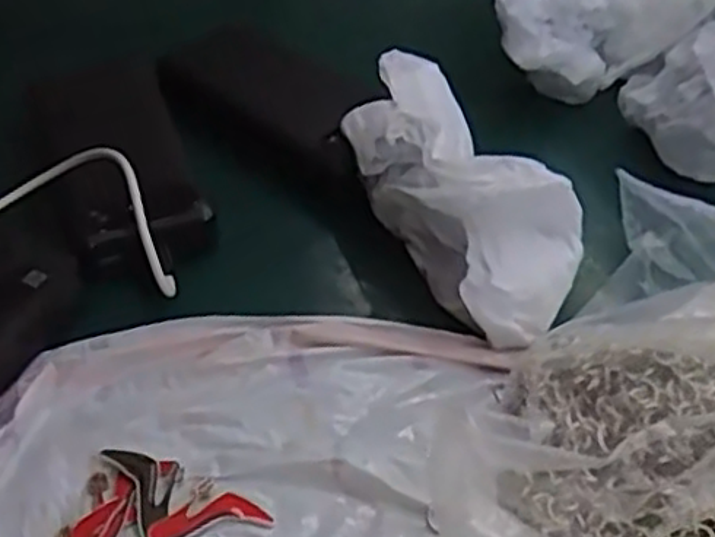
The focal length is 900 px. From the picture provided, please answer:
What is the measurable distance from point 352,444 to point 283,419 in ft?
0.100

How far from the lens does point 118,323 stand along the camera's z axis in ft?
1.337

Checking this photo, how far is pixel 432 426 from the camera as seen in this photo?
0.378 m

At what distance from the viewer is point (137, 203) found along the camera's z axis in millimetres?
403

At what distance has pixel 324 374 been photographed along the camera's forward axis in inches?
15.44

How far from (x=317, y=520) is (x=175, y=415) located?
75 mm

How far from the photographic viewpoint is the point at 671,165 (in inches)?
19.89

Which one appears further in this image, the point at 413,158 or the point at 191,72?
the point at 191,72

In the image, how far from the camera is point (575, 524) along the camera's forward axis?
1.126 ft

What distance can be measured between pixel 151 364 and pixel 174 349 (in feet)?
0.040

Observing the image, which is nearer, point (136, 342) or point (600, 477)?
point (600, 477)

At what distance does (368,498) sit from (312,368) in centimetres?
6.6

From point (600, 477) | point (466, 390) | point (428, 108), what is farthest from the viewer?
point (428, 108)

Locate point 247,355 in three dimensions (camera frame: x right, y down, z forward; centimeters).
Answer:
(-4.8, 3.8, 39.3)

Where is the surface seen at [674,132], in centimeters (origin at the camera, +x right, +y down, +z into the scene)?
(16.5, -7.1, 48.8)

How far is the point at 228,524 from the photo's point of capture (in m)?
0.341

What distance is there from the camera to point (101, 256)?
424 mm

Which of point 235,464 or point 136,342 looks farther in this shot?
point 136,342

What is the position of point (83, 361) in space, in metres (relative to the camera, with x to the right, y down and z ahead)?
(-0.119, 0.040, 0.385)

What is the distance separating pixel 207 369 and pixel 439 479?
0.359ft

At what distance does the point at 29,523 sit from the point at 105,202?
15.8 cm

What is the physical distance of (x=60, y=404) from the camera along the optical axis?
37.6 cm

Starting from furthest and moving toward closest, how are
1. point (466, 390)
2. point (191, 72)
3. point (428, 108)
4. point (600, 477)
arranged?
point (191, 72), point (428, 108), point (466, 390), point (600, 477)
